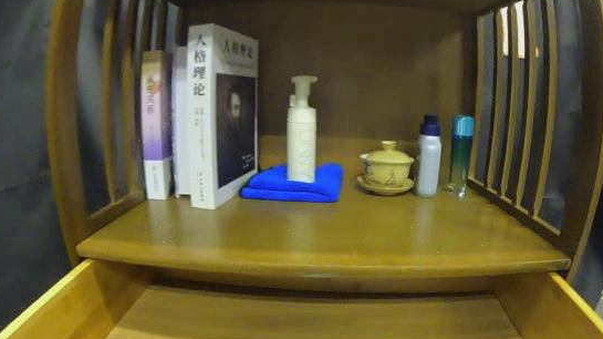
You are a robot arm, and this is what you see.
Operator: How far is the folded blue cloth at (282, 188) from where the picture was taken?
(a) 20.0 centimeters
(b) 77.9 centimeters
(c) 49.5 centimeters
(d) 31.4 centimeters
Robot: c
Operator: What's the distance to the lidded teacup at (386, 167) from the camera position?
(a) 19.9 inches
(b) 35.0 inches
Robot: a
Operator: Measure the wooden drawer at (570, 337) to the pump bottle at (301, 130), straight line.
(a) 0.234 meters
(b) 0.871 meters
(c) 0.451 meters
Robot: c
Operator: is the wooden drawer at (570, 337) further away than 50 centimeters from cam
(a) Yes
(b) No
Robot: b
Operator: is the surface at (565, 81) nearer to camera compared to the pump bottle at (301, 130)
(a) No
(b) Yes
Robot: a
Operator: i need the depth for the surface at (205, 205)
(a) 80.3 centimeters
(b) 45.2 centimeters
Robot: b
